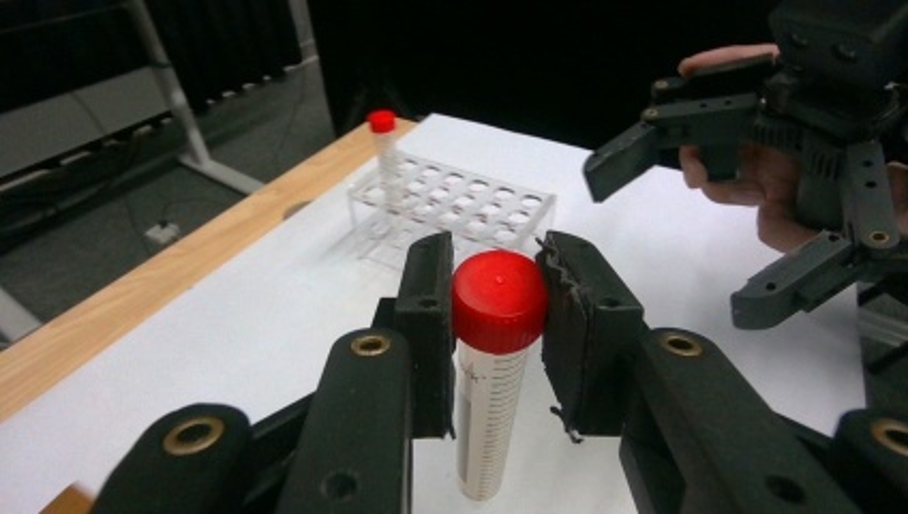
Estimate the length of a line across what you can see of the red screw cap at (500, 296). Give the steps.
Real size ≈ 2.0 cm
Edges: (500, 251), (500, 354)
Size in pixels = 354 - 251 = 103 px
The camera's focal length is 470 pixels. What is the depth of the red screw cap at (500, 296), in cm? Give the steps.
Distance from the camera = focal length * real size / size in pixels = 470 * 2.0 / 103 = 9.1 cm
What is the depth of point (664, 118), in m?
0.224
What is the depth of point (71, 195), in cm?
164.8
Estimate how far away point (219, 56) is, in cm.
211.7
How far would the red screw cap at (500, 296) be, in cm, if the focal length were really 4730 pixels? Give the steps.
Distance from the camera = focal length * real size / size in pixels = 4730 * 2.0 / 103 = 91.8 cm
